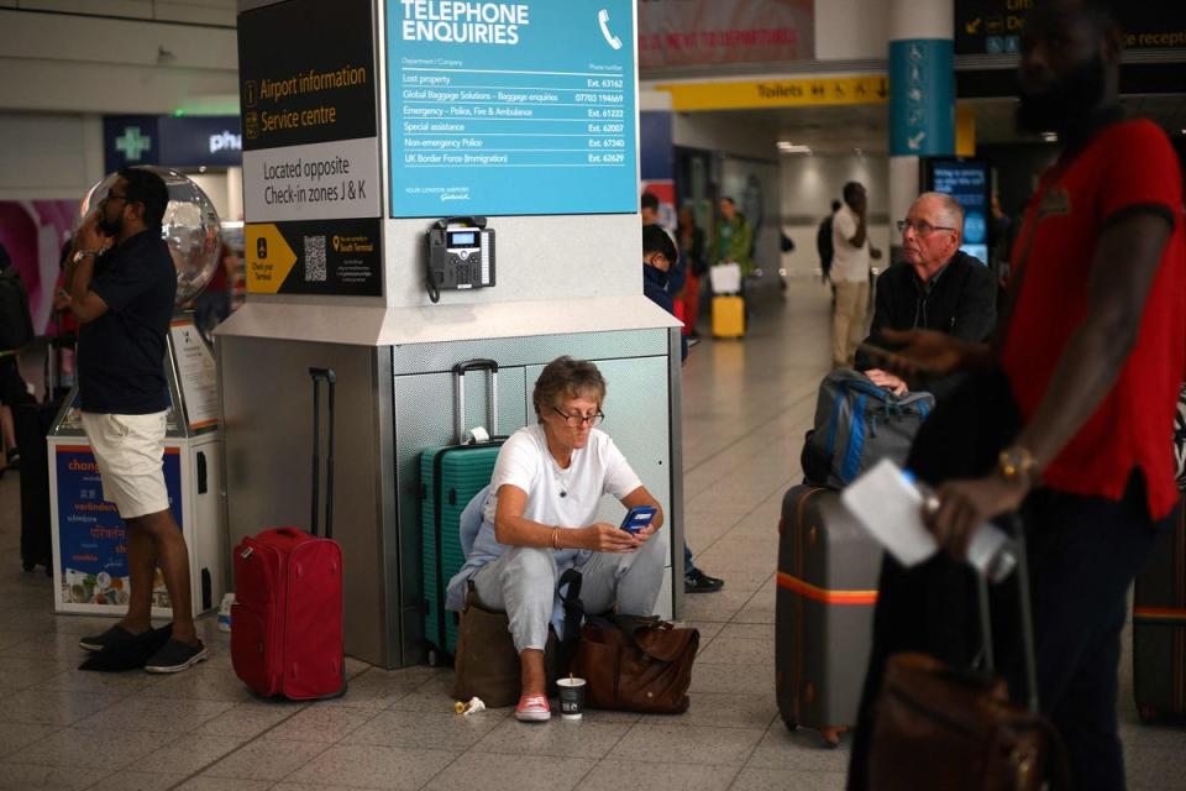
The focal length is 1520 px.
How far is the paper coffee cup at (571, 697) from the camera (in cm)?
436.3
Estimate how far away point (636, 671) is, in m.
4.387
